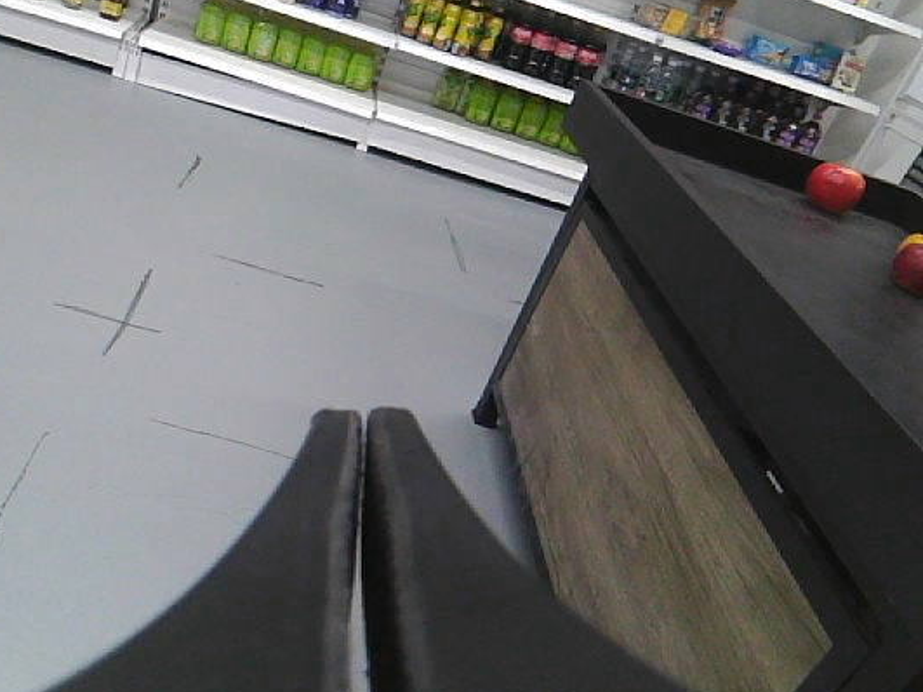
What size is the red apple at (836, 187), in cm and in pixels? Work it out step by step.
Physical size ~ 7.4 cm
Edges: (811, 175), (859, 199)
Apparent size = sqrt((859 - 811)**2 + (199 - 175)**2) = 54 px
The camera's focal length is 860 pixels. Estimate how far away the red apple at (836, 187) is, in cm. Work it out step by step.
Distance = focal length * physical size / apparent size = 860 * 7.4 / 54 = 117.9 cm
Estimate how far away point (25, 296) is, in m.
1.799
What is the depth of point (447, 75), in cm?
355.2
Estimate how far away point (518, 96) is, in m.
3.495
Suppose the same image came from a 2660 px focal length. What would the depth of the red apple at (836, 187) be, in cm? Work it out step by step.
Distance = focal length * physical size / apparent size = 2660 * 7.4 / 54 = 364.5 cm
